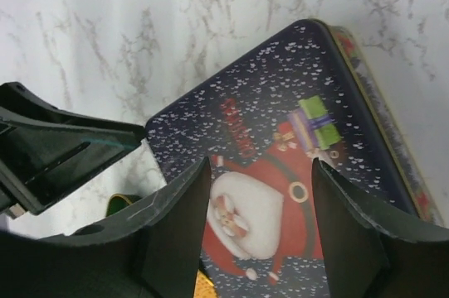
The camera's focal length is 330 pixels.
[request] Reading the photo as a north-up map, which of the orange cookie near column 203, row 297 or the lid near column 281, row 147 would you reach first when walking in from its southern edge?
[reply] The orange cookie.
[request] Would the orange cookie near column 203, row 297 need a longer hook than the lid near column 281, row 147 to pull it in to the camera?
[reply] Yes.
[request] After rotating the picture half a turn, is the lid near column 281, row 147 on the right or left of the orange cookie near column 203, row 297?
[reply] Left.
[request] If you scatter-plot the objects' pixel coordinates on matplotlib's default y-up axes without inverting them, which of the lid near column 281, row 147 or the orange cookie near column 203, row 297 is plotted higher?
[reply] The orange cookie.
